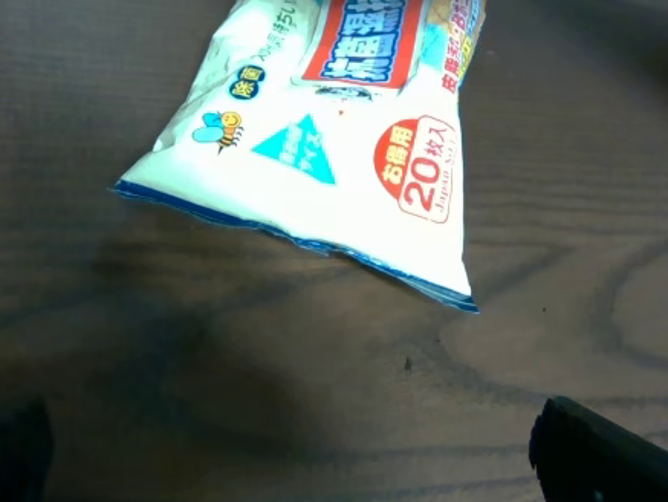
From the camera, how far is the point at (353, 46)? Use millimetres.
About 208 millimetres.
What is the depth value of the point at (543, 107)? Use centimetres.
About 29.6 centimetres.
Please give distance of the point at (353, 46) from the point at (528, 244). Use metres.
About 0.124 metres.
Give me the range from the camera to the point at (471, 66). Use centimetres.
About 28.9 centimetres.
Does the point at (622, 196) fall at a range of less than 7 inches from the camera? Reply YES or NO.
NO.
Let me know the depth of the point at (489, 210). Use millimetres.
About 247 millimetres.
